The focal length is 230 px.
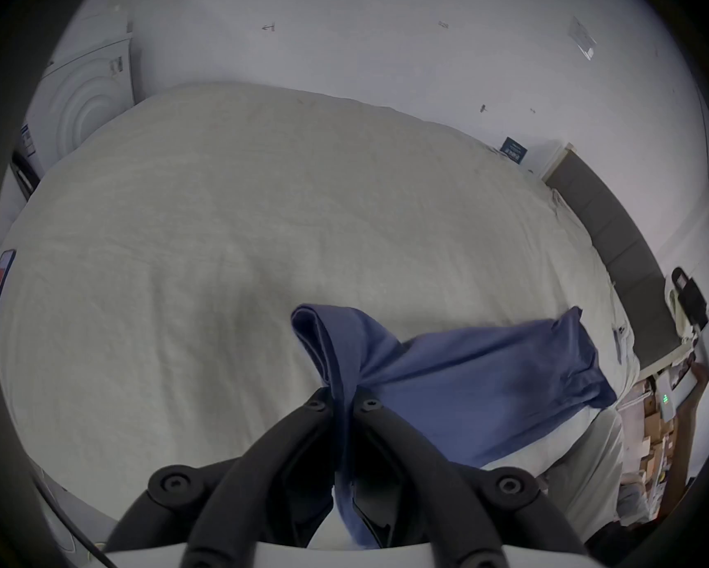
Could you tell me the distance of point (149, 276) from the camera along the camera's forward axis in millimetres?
191

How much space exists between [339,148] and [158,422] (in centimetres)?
51.4

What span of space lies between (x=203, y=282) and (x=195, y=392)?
113 millimetres

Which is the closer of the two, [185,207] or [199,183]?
[185,207]

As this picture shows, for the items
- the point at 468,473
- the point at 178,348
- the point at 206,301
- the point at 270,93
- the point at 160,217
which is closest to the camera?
the point at 468,473

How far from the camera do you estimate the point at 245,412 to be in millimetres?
167

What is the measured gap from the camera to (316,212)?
0.306m

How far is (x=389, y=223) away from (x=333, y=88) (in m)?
0.842

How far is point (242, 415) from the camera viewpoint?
0.541 feet

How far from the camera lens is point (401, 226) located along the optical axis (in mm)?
343

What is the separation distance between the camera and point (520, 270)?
400 millimetres

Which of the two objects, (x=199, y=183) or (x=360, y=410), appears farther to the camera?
(x=199, y=183)

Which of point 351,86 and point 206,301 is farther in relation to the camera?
point 351,86

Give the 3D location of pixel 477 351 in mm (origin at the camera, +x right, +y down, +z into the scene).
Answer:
(149, 81, 249)

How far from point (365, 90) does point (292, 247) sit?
36.37 inches

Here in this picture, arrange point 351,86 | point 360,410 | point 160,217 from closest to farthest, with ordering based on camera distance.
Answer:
point 360,410, point 160,217, point 351,86

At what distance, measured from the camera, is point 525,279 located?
0.392 m

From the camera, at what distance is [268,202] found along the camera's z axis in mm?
291

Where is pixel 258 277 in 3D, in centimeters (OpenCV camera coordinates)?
(-10.1, -0.7, 23.4)

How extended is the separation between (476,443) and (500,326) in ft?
0.528

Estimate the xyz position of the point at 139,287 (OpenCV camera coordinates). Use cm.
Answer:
(-23.3, 0.2, 18.1)

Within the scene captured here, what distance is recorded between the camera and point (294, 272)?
0.251 m

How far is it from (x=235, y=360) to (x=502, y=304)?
1.248 ft
